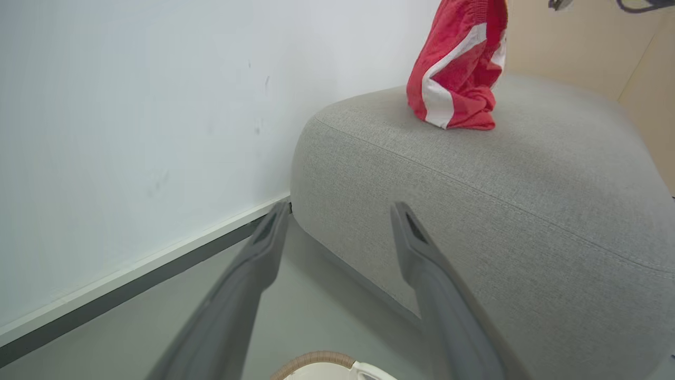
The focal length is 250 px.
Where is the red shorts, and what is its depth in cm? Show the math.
Position in the image: (459, 69)
Endpoints: (419, 55), (503, 68)
Size in the image = sqrt((503 - 419)^2 + (68 - 55)^2) = 85 px
Real size ≈ 11.7 cm
Depth = focal length * real size / size in the image = 250 * 11.7 / 85 = 34.4 cm
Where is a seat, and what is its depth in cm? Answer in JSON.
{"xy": [474, 211], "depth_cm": 29.0}
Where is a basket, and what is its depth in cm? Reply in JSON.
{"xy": [316, 358], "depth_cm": 28.9}
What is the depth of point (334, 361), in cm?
29.1
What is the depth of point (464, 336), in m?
0.062
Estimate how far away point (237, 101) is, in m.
0.459
